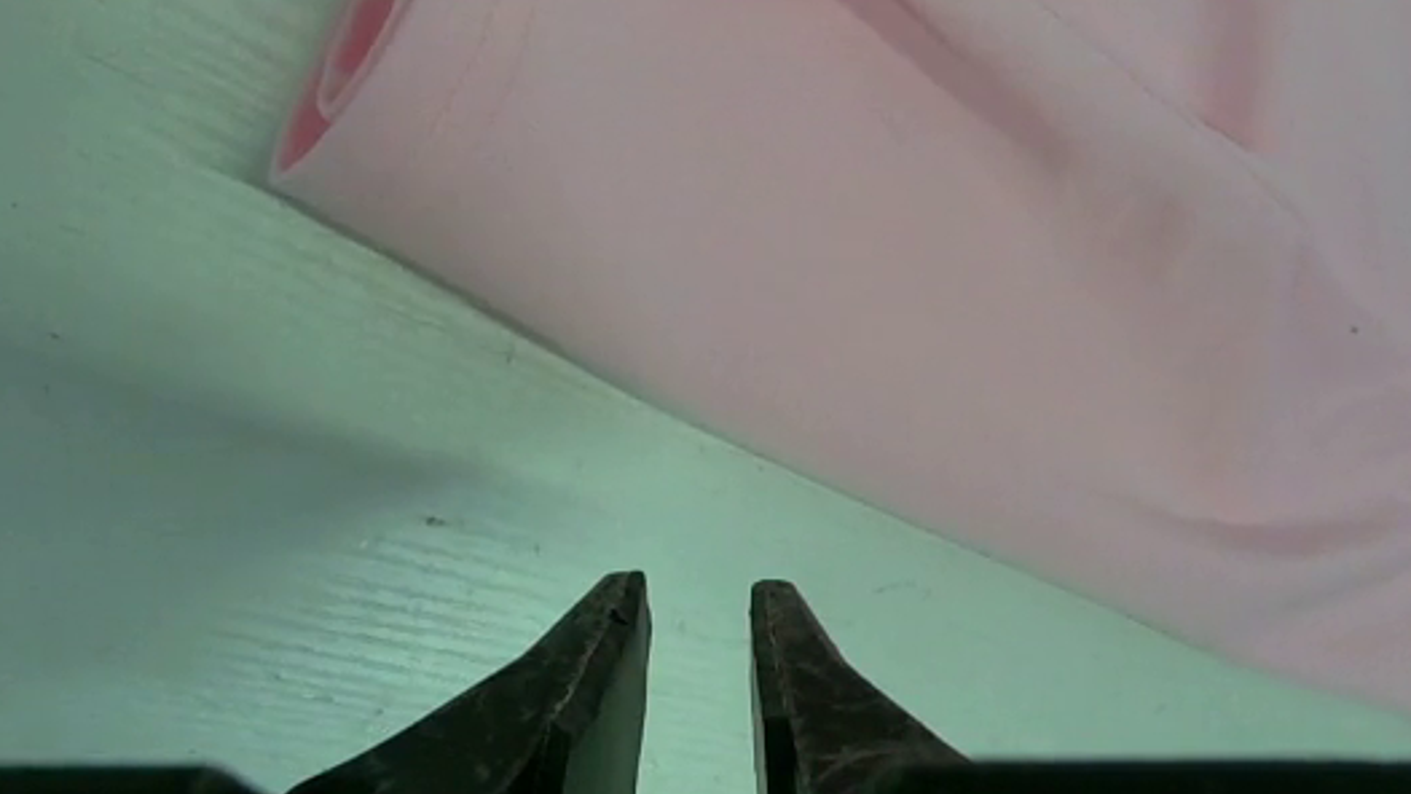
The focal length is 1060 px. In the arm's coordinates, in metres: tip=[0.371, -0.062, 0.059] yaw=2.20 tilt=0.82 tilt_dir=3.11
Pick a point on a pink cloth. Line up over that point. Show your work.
Pink cloth: pixel (1114, 199)
Where the gripper would land: (650, 575)
Gap right in the image ≈ 0.124 m
Gap up in the image ≈ 0.055 m
Image right, in the arm's axes = (cos(yaw), sin(yaw)) = (cos(2.20), sin(2.20)) = (-0.589, 0.808)
Image up, in the arm's axes = (-sin(yaw), cos(yaw)) = (-0.808, -0.589)
Move = gap right · image right + gap up · image up = 0.124 · (-0.589, 0.808) + 0.055 · (-0.808, -0.589) = (-0.117, 0.068) m
Goal = tip + move = (0.371, -0.062) + (-0.117, 0.068) = (0.254, 0.006) m
Length of the move = √((-0.117)² + 0.068²) = 0.135 m
Lined up to begin with (within 0.02 m)? 0.135 ≥ 0.02, so no
